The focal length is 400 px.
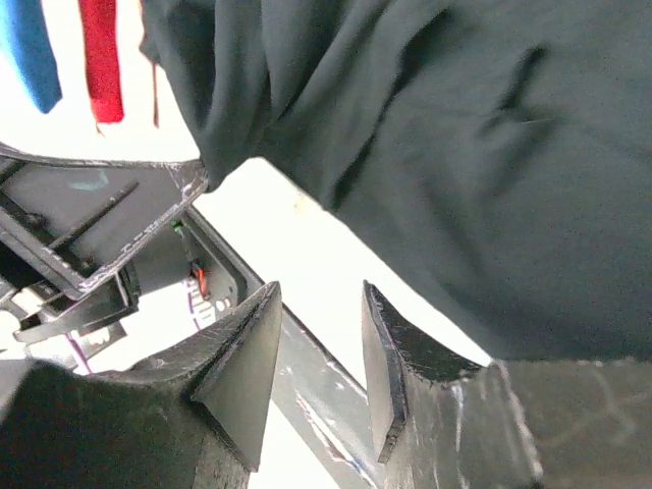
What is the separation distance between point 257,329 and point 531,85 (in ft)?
0.38

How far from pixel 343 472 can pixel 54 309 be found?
24.0 cm

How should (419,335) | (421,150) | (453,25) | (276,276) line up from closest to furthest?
(419,335) < (453,25) < (421,150) < (276,276)

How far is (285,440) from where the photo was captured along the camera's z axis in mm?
392

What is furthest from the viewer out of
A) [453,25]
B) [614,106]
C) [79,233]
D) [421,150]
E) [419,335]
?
[79,233]

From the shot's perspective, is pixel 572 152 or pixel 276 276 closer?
pixel 572 152

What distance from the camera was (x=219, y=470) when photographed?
7.6cm

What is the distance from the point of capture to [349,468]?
30.1 centimetres

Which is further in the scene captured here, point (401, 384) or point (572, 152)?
point (572, 152)

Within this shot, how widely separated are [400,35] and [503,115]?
4.8cm

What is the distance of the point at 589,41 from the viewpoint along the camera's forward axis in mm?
114

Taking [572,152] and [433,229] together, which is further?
[433,229]

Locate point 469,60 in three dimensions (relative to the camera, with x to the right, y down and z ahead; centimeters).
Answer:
(4.9, -6.6, 14.4)

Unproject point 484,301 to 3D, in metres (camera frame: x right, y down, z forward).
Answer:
(0.064, 0.025, 0.171)

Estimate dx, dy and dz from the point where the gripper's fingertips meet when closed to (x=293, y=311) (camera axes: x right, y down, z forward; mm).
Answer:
(-25, 33, 153)

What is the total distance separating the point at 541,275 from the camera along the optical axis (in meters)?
0.15

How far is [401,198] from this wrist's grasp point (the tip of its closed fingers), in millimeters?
60

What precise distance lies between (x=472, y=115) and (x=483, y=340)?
0.10m

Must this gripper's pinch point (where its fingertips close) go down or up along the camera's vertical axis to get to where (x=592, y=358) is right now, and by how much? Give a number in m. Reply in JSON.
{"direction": "down", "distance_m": 0.023}

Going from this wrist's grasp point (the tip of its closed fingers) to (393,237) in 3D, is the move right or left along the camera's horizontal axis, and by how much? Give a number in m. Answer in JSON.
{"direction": "right", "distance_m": 0.034}

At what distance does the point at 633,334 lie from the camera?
5.12 inches

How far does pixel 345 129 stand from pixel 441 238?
7.2 cm

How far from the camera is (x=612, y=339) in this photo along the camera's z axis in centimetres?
13.5

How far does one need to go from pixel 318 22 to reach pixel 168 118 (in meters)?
0.25

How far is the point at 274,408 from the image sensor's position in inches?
14.89

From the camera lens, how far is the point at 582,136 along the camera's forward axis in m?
0.12

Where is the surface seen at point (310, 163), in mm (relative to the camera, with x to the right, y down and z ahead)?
(-13, -44, 222)
